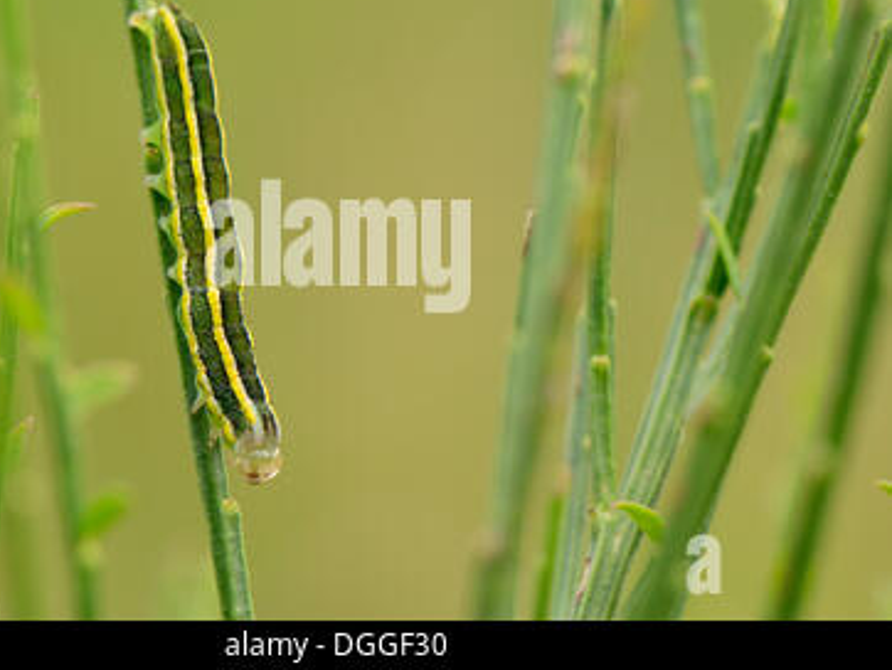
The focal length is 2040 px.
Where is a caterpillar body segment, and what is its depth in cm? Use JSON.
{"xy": [205, 237], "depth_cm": 18.2}
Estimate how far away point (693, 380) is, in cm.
14.6
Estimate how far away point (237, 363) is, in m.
0.184
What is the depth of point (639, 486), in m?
0.145
